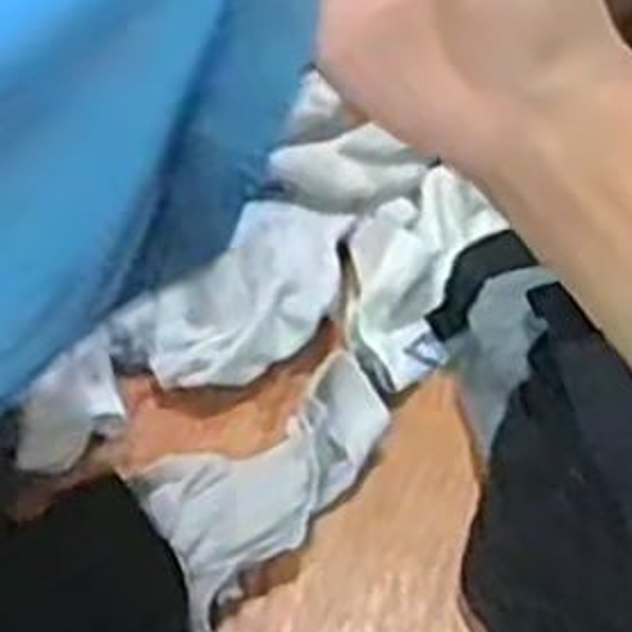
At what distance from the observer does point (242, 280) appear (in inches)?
33.00

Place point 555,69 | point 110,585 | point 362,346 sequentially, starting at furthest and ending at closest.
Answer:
point 362,346 > point 110,585 > point 555,69

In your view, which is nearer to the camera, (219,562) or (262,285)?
(219,562)

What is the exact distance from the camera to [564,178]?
1.351ft

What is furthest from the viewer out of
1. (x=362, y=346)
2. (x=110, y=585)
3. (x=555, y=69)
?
(x=362, y=346)

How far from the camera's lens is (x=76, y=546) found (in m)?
0.72

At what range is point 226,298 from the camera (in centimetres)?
83.1

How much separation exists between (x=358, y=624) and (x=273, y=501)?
3.09 inches

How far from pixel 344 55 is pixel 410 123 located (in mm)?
30

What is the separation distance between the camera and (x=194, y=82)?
45.0 cm

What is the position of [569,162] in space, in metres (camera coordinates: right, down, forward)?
(0.071, -0.043, 0.411)

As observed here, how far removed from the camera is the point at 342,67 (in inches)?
17.37

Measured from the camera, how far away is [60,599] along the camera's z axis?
711mm

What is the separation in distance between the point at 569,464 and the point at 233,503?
0.590 ft

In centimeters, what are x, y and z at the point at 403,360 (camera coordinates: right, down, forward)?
(5.0, 2.5, 83.4)

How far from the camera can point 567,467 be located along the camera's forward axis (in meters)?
0.73

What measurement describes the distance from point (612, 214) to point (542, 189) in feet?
0.07

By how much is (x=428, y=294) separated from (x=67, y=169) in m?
0.42

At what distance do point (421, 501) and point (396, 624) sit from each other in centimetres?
7.8

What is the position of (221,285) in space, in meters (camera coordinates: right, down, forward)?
(-0.054, -0.017, 0.838)

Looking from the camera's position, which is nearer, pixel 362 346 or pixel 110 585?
pixel 110 585

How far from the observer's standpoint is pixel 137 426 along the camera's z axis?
83.2 cm
